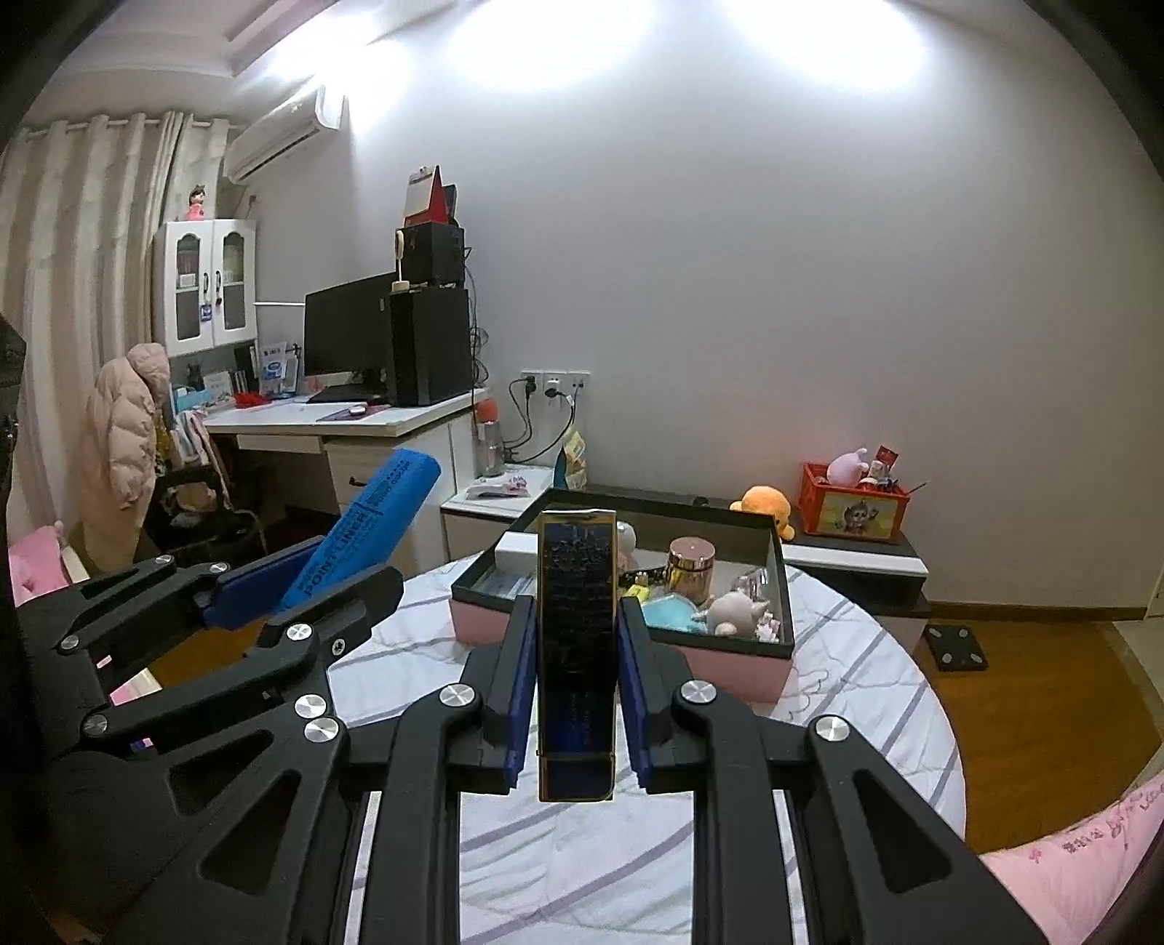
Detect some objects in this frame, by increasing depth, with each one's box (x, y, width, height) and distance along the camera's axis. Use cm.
pink and black box: [450, 489, 344, 215]; 29.1 cm
plush toy: [693, 590, 76, 49]; 30.6 cm
rose gold jar: [666, 536, 49, 69]; 39.9 cm
white box: [495, 531, 43, 45]; 41.0 cm
plush toy: [826, 448, 44, 40]; 113.2 cm
plush toy: [730, 486, 66, 55]; 113.5 cm
red plastic basket: [797, 463, 112, 79]; 114.4 cm
black computer tower: [399, 222, 66, 64]; 115.6 cm
black computer tower: [386, 287, 88, 119]; 126.1 cm
black computer monitor: [303, 272, 93, 131]; 145.0 cm

